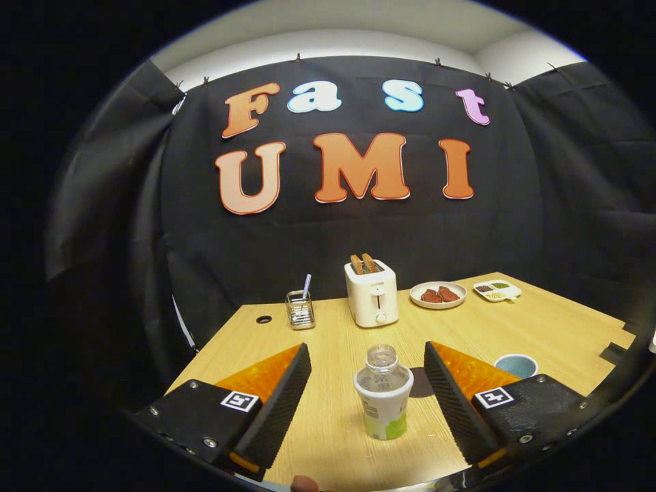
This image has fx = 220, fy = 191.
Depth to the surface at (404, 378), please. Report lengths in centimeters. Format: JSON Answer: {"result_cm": 17.3}
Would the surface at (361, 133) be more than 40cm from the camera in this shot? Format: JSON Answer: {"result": true}
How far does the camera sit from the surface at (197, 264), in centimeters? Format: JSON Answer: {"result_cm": 81.4}
